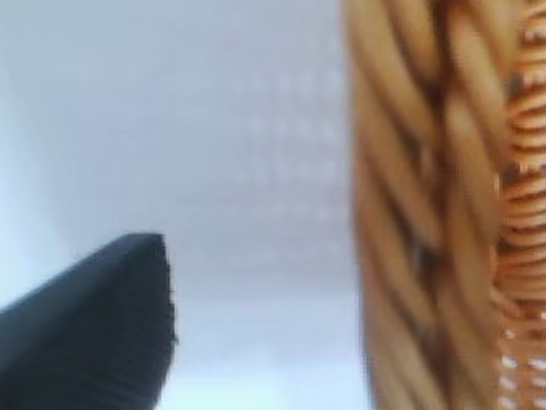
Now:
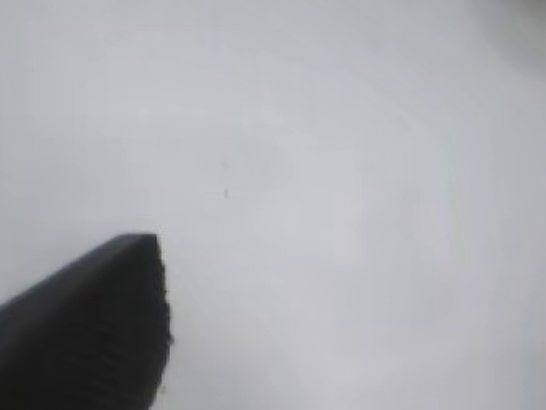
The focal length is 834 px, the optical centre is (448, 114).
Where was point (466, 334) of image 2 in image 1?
out of view
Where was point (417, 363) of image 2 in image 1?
out of view
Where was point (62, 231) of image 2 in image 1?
out of view
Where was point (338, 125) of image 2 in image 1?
out of view
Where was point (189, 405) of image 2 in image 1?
out of view
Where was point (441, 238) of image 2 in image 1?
out of view
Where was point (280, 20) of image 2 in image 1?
out of view
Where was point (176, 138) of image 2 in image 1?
out of view
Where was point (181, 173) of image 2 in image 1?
out of view
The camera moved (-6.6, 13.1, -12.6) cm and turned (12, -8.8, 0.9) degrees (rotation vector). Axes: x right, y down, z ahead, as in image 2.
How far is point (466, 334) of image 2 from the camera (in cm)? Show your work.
Match in image 1: out of view, so can't triangulate
Depth ≈ 33.9 cm
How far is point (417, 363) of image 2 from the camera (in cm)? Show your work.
Match in image 1: out of view, so can't triangulate
Depth ≈ 34.0 cm
